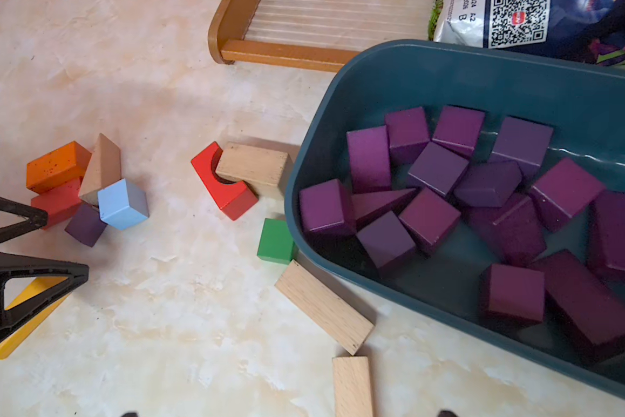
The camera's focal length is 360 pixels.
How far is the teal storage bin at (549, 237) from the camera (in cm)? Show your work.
Real size ≈ 16.6 cm
Edge pixels: (507, 349), (615, 68)
Size in pixels = √((615 − 507)² + (349 − 68)²) = 301 px
Distance from the camera = focal length × real size / size in pixels = 360 × 16.6 / 301 = 19.9 cm
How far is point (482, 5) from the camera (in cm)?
23.9
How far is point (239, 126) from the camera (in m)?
0.355
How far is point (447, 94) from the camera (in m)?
0.272
